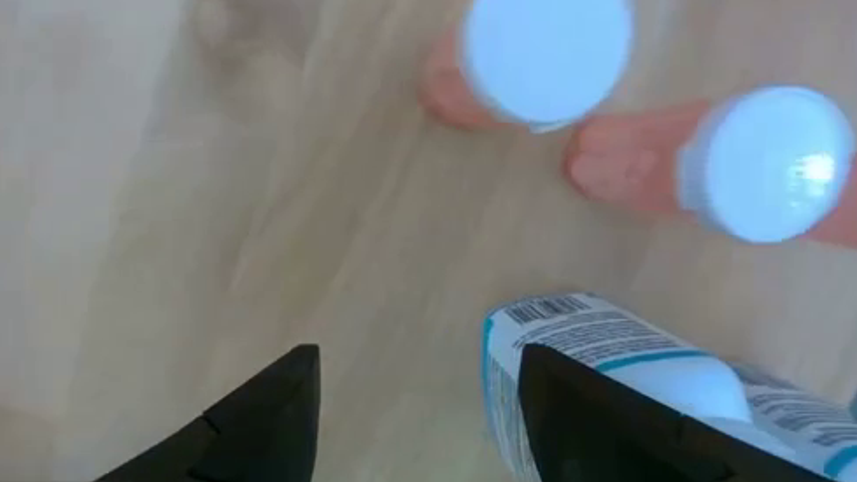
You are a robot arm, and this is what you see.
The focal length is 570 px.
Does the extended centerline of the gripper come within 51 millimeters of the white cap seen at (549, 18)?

No

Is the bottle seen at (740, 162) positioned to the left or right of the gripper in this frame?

Right

